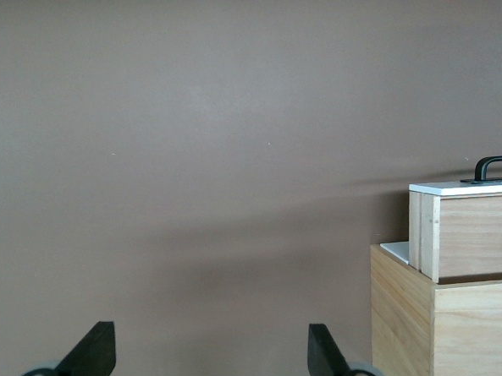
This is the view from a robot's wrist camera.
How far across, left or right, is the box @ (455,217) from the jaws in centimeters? right by 30.1
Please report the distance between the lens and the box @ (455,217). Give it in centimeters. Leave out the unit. 42.6
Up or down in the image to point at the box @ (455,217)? up
